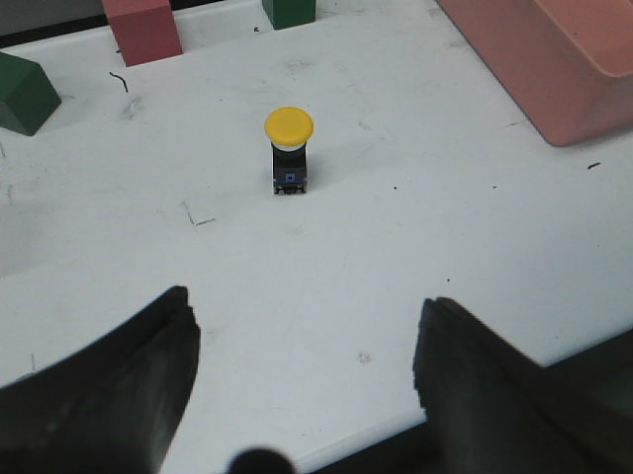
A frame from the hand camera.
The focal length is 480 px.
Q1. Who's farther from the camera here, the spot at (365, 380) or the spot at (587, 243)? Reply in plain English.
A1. Between the spot at (365, 380) and the spot at (587, 243), the more distant from the lens is the spot at (587, 243).

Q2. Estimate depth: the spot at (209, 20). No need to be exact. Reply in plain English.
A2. From the viewpoint of this photo, the spot at (209, 20) is 54 cm away.

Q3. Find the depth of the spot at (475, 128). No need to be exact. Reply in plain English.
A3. Measured from the camera, the spot at (475, 128) is 47 cm away.

